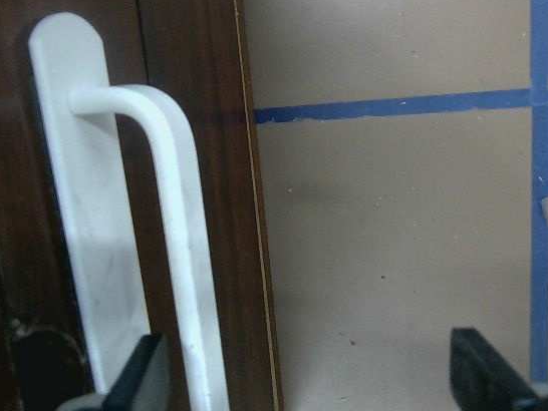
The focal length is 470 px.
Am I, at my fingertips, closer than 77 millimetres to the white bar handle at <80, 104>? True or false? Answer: False.
